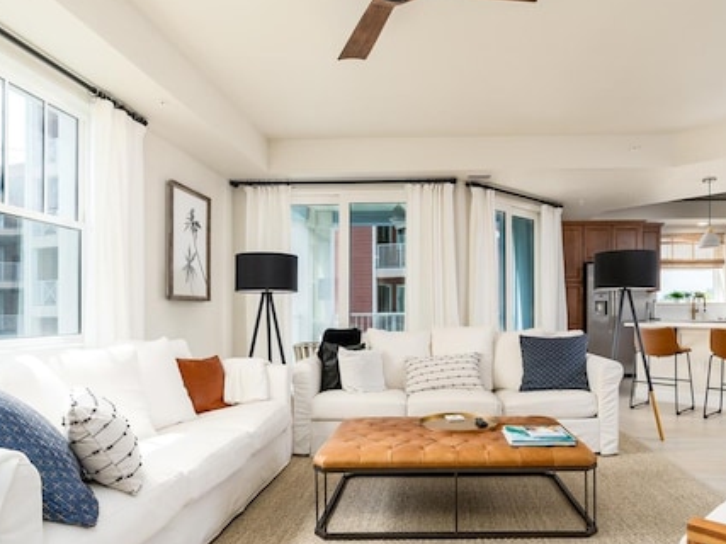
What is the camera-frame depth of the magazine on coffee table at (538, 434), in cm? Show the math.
Edges: (503, 435), (574, 436)
Actual span across the view ≈ 34.9 cm
Span in the image = √((574 - 503)² + (436 - 435)²) = 71 px
Focal length ≈ 510 px
Depth = focal length · actual span / span in the image = 510 · 34.9 / 71 = 250.7 cm
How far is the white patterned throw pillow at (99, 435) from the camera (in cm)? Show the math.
Edges: (78, 388), (131, 495)
Actual span across the view ≈ 40.3 cm
Span in the image = √((131 - 78)² + (495 - 388)²) = 119 px
Depth = focal length · actual span / span in the image = 510 · 40.3 / 119 = 172.7 cm
